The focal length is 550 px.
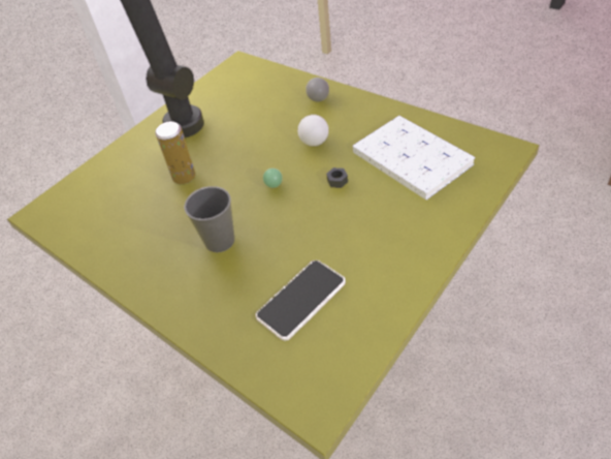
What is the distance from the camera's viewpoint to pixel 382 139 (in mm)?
1180

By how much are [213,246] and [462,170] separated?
0.519 m

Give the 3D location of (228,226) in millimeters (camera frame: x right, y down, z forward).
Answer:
(-140, -5, 999)

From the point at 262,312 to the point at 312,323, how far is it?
8.5 centimetres

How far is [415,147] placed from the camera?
1.151m

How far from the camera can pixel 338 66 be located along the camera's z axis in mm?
2795

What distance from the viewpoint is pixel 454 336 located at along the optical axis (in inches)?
67.80

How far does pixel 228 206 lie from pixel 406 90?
1.844 m

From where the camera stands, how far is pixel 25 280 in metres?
2.045

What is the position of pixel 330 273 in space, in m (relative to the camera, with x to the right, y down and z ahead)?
(0.044, 0.077, 0.969)

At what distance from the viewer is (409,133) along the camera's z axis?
1182mm

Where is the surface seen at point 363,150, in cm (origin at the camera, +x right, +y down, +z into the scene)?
(12.3, -16.7, 116.2)

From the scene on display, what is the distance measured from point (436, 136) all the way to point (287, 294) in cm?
48.5

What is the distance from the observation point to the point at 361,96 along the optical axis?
132.1 centimetres

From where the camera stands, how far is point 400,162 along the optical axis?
3.689 ft

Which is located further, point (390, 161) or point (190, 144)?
point (190, 144)

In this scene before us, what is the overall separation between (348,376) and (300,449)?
794 millimetres

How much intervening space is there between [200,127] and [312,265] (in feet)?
1.659

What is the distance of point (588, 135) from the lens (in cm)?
225.7
